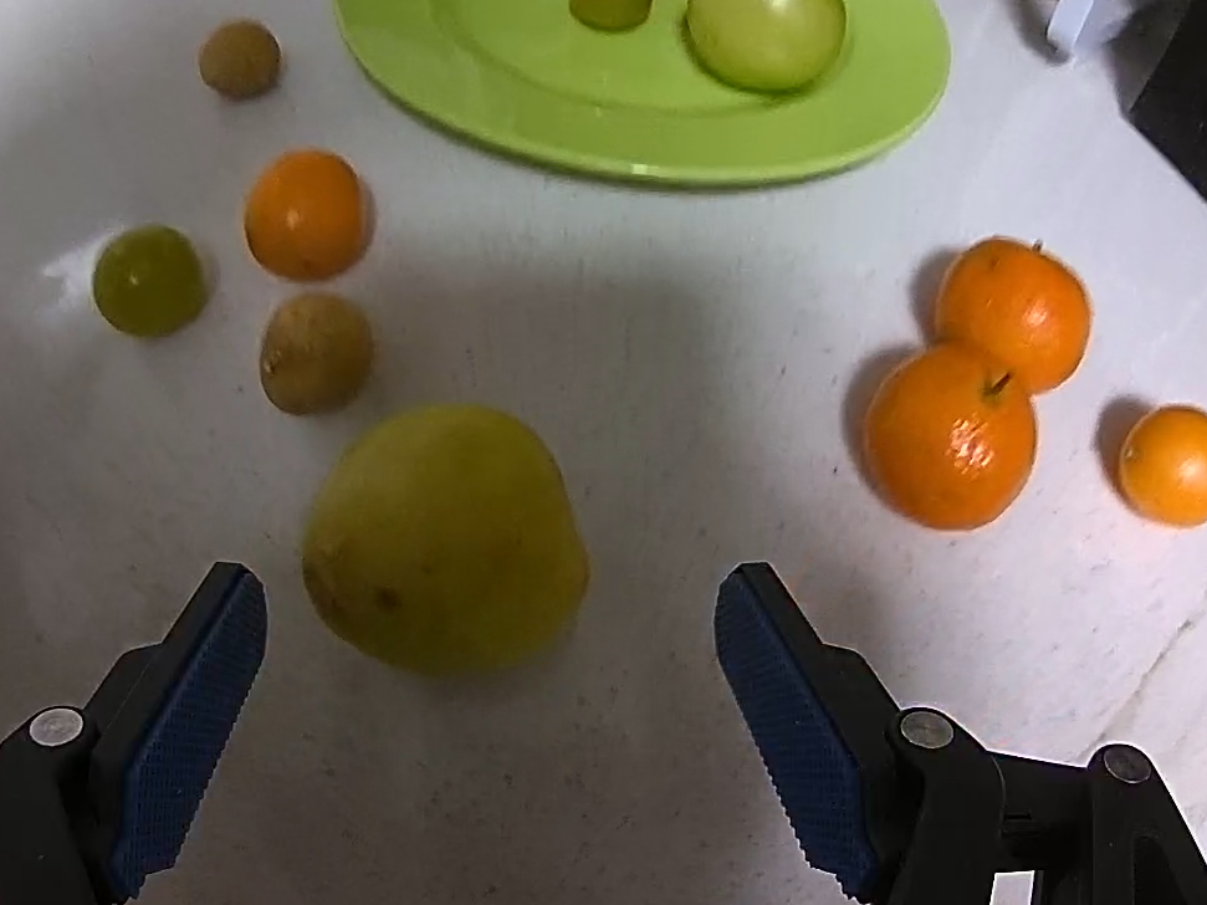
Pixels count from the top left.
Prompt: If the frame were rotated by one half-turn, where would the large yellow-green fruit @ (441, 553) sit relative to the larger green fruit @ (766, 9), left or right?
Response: right

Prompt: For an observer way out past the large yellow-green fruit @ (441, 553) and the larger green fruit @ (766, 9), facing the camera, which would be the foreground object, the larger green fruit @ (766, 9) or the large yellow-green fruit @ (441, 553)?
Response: the larger green fruit

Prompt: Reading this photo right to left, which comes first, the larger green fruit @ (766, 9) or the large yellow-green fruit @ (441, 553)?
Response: the larger green fruit

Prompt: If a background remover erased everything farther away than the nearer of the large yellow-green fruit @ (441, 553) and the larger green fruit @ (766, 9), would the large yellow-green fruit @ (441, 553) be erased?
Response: no

